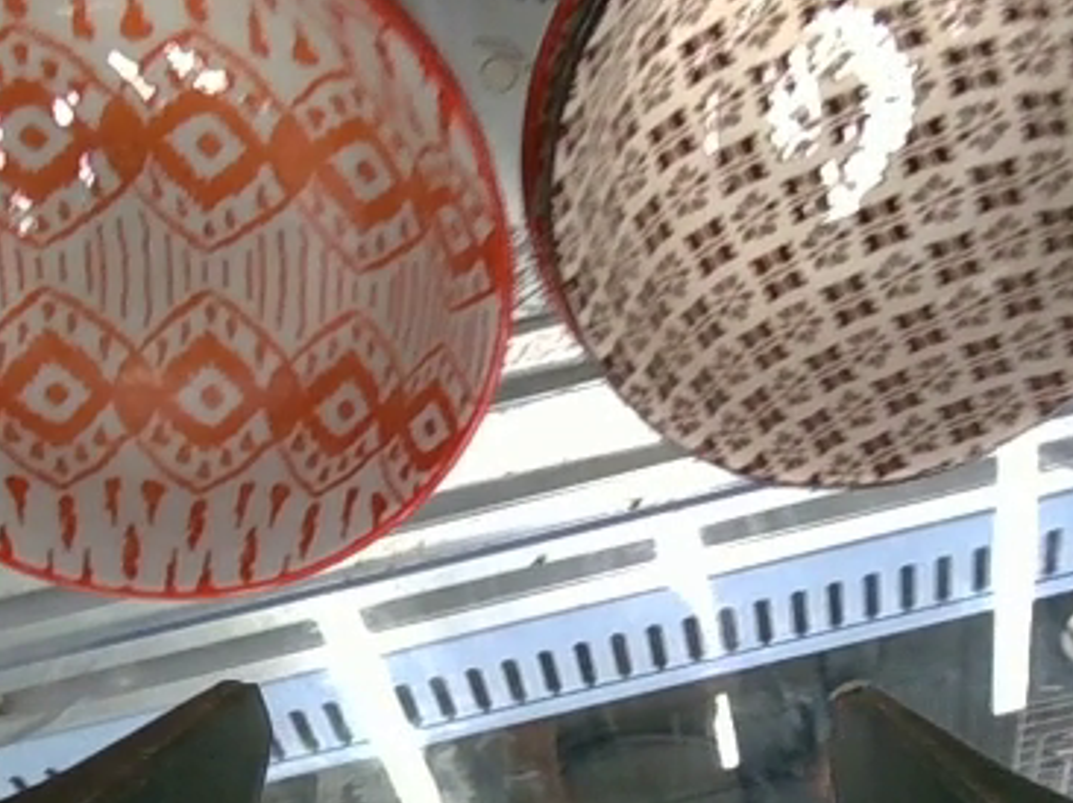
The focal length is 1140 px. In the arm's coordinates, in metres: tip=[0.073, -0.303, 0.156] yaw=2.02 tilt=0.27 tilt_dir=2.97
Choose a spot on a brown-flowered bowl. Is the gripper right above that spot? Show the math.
Brown-flowered bowl: pixel (875, 147)
Going straight down, the gripper lands at: (483, 422)
Error right in the image ≈ 0.065 m
Error up in the image ≈ 0.047 m
Image right, in the arm's axes = (cos(yaw), sin(yaw)) = (cos(2.02), sin(2.02)) = (-0.434, 0.901)
Image up, in the arm's axes = (-sin(yaw), cos(yaw)) = (-0.901, -0.434)
Move = error right · image right + error up · image up = 0.065 · (-0.434, 0.901) + 0.047 · (-0.901, -0.434) = (-0.071, 0.038) m
Goal = tip + move = (0.073, -0.303) + (-0.071, 0.038) = (0.002, -0.265) m
Length of the move = √((-0.071)² + 0.038²) = 0.081 m
Lined up (within 0.02 m)? 0.081 ≥ 0.02, so no
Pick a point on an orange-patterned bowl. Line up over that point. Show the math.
Orange-patterned bowl: pixel (127, 227)
Going straight down, the gripper lands at: (483, 422)
Error right in the image ≈ -0.065 m
Error up in the image ≈ 0.021 m
Image right, in the arm's axes = (cos(yaw), sin(yaw)) = (cos(2.02), sin(2.02)) = (-0.434, 0.901)
Image up, in the arm's axes = (-sin(yaw), cos(yaw)) = (-0.901, -0.434)
Move = error right · image right + error up · image up = -0.065 · (-0.434, 0.901) + 0.021 · (-0.901, -0.434) = (0.009, -0.068) m
Goal = tip + move = (0.073, -0.303) + (0.009, -0.068) = (0.082, -0.371) m
Length of the move = √(0.009² + (-0.068)²) = 0.069 m
Lined up before the move (within 0.02 m)? 0.069 ≥ 0.02, so no
